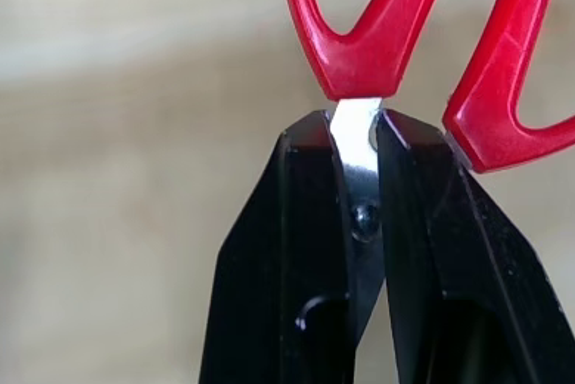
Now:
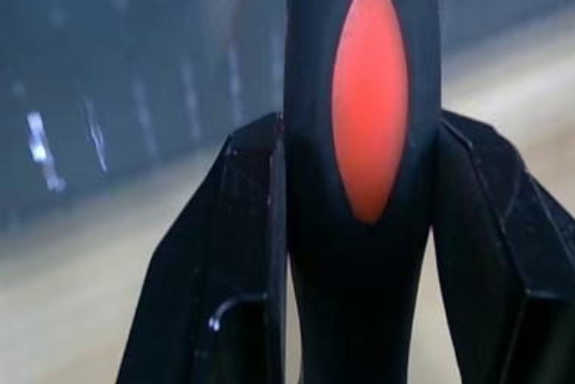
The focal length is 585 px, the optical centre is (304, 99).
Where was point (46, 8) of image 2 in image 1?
out of view
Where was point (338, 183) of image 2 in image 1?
moved
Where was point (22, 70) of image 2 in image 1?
out of view
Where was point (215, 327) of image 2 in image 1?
on the gripper
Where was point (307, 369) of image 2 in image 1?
on the gripper
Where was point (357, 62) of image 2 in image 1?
moved
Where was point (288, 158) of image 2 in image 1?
on the gripper
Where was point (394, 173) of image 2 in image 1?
moved
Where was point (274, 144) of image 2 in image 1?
on the gripper
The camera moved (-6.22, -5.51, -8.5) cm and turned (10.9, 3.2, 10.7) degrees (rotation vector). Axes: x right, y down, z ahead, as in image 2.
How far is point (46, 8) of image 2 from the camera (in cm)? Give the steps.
Match in image 1: out of view, so can't triangulate
Depth ~ 22.6 cm
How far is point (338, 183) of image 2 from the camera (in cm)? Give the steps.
Match in image 1: it moved, so can't triangulate
Depth ~ 8.4 cm
